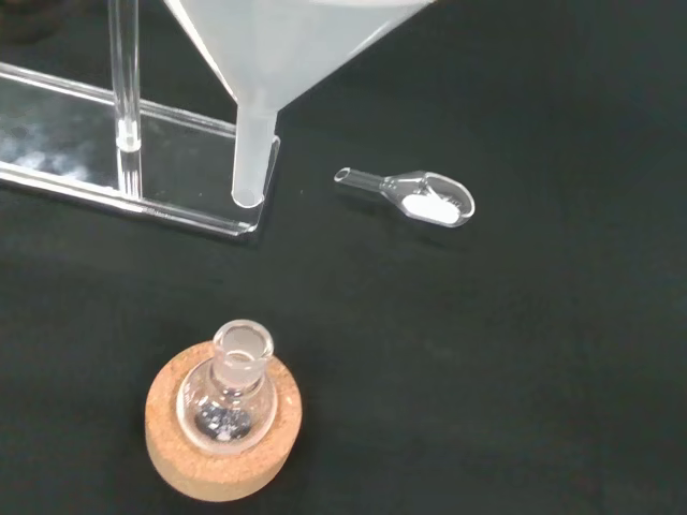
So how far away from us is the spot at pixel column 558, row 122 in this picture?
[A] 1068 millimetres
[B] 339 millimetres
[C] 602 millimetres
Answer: [C]
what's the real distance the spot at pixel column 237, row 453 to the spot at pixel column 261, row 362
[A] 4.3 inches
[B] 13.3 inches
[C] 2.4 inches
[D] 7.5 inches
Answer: [C]
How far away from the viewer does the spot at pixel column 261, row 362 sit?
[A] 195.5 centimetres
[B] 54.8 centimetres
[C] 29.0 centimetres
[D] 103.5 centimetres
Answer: [C]
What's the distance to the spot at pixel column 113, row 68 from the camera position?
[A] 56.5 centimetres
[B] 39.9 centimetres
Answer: [B]
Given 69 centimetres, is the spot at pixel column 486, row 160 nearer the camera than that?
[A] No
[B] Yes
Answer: [B]
